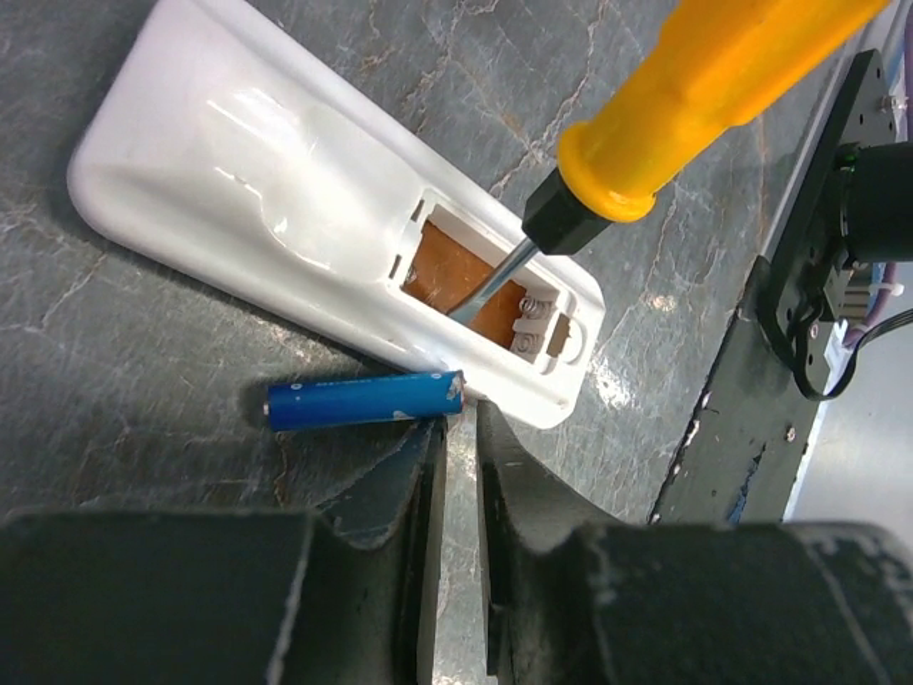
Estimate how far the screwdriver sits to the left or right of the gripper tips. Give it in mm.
right: 33
